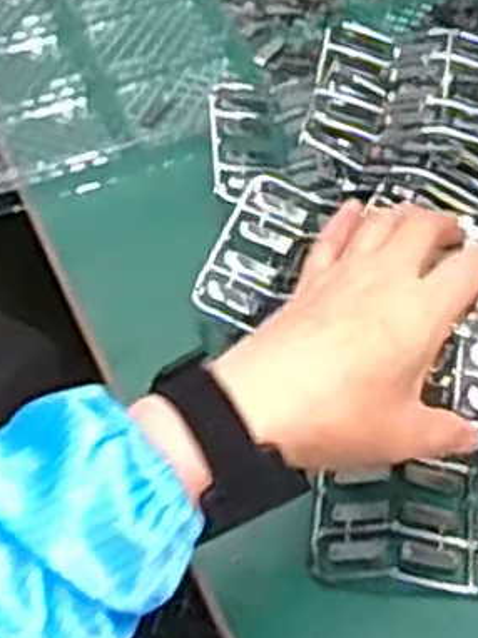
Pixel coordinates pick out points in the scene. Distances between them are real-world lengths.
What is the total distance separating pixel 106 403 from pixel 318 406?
3.08 inches

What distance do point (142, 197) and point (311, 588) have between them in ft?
0.88

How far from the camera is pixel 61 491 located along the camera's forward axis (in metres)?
0.40

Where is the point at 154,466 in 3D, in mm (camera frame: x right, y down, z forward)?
(-29, 51, 411)

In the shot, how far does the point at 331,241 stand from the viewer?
51.8 cm

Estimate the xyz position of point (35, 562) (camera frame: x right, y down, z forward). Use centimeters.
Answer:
(-6.7, 8.0, 39.8)

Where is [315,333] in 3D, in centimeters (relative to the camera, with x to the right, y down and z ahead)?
(3.0, 0.5, 45.0)

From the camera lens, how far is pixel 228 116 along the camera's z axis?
0.67m

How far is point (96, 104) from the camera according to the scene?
738mm

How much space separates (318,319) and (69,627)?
0.14 metres

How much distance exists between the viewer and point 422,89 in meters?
0.64

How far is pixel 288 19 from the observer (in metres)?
0.78

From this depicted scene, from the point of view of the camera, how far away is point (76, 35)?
0.78 meters

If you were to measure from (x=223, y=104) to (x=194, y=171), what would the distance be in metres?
0.04

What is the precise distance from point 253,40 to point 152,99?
0.278ft

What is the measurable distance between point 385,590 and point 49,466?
0.641ft

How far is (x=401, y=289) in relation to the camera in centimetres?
46.4

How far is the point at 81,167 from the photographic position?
70.3 cm
